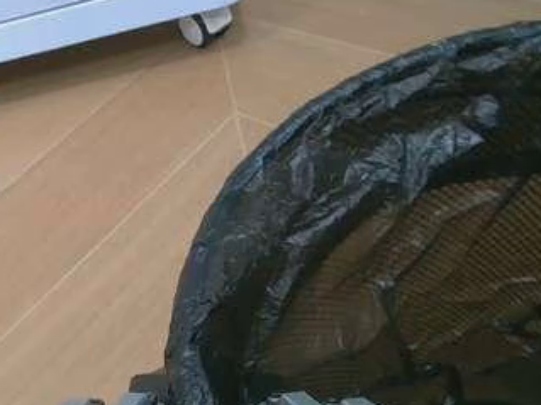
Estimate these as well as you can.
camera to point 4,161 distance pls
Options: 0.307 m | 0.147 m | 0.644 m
0.644 m
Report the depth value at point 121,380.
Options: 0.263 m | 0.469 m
0.469 m
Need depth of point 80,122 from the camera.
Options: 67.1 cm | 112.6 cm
67.1 cm
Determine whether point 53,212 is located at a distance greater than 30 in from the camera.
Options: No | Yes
No
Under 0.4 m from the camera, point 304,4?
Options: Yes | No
No
